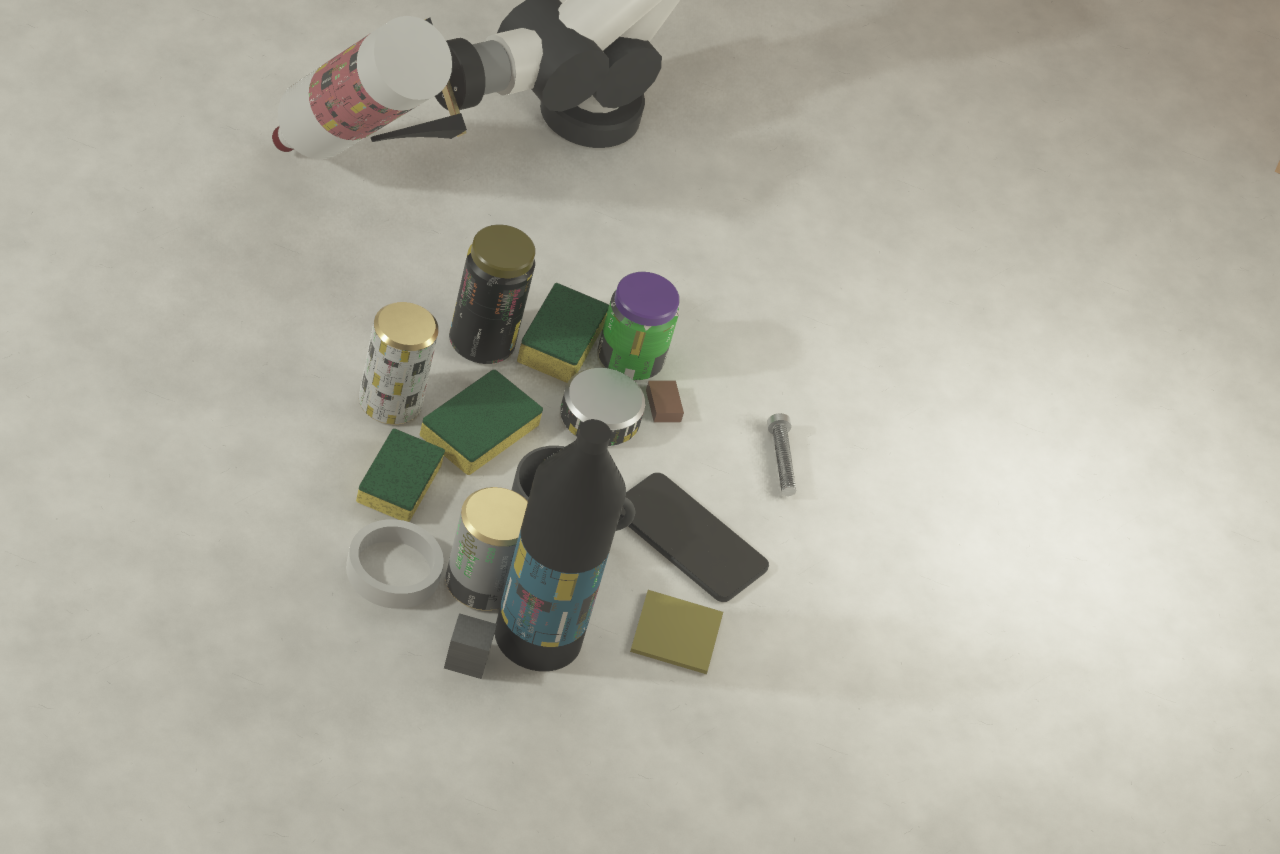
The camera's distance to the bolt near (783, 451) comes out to 3.88 m.
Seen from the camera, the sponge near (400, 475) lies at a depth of 3.75 m.
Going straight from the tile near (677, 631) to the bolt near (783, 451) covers 0.27 m.
